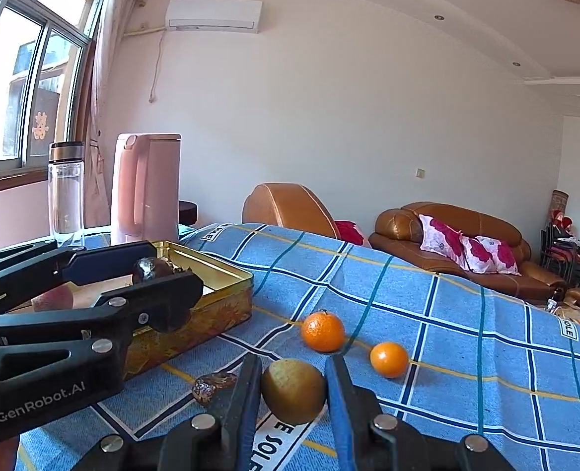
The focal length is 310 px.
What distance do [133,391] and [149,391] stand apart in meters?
0.015

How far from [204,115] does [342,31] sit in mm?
1482

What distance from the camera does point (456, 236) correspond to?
232.6cm

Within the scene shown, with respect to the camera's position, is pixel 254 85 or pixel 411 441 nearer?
pixel 411 441

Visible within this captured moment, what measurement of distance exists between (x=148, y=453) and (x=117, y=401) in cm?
17.8

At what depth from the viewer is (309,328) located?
29.9cm

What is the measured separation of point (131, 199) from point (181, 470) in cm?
45.0

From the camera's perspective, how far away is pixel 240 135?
8.096 ft

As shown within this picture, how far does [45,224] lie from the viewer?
1.362 metres

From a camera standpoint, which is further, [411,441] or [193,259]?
[193,259]

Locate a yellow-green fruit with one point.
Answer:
(293, 390)

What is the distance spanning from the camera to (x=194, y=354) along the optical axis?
0.268m

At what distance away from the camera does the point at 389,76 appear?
251.5 centimetres

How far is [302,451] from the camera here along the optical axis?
16.9 cm

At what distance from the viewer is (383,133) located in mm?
2648

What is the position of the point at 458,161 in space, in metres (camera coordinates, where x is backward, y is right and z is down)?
(-2.818, 1.760, -0.846)

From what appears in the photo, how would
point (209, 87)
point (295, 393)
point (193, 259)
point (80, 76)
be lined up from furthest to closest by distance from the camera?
1. point (209, 87)
2. point (80, 76)
3. point (193, 259)
4. point (295, 393)

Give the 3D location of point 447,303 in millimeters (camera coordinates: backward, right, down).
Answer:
(-359, 210, 85)
